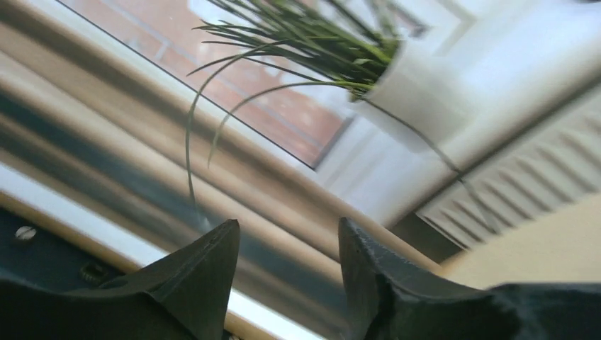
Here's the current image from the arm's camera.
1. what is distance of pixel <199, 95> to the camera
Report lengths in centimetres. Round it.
Roughly 19 centimetres.
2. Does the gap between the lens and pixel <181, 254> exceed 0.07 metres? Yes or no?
Yes.
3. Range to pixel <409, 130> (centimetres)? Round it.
Roughly 20 centimetres.
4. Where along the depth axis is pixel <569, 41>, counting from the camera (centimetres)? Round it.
Roughly 18 centimetres.
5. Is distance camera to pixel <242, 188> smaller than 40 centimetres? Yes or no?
Yes.
